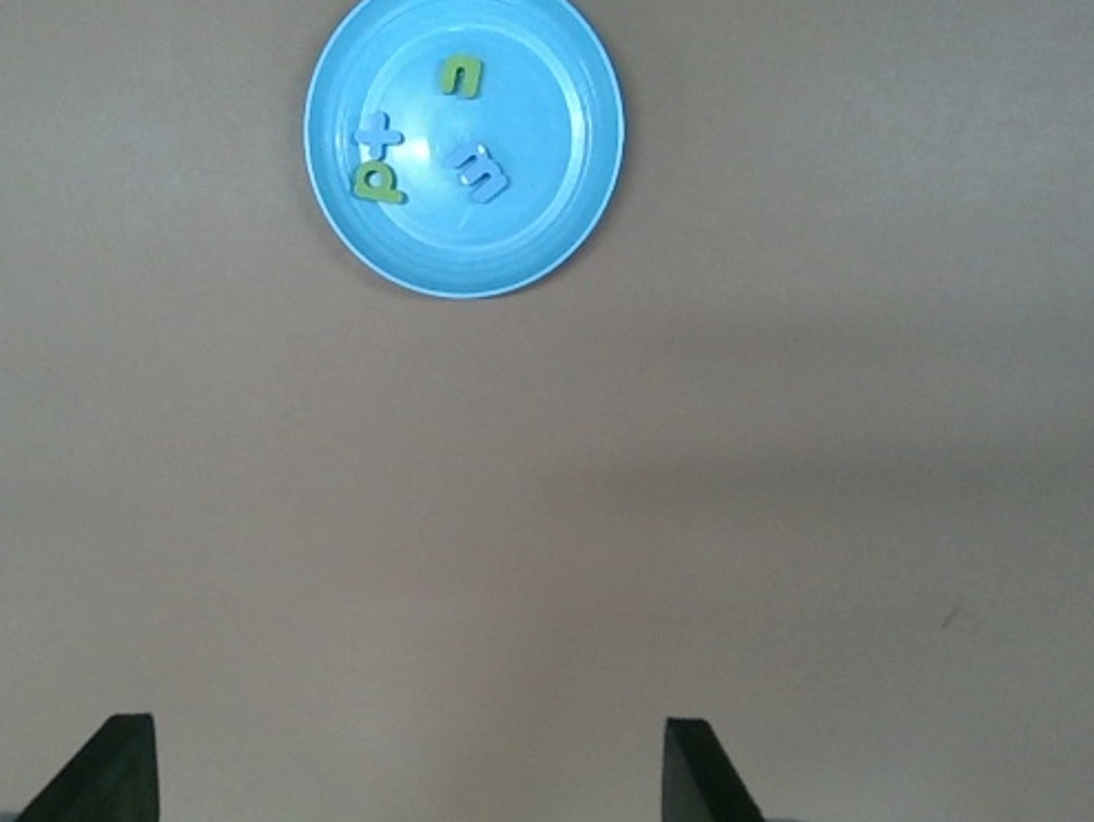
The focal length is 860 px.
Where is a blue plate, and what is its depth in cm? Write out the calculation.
Position in the image: (545, 56)
Edge pixels: (304, 130), (625, 130)
Apparent size = 625 - 304 = 321 px
True size ≈ 20.1 cm
Depth = focal length * true size / apparent size = 860 * 20.1 / 321 = 53.9 cm
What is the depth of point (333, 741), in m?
0.664
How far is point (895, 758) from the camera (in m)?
0.643
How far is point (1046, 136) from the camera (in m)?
0.538
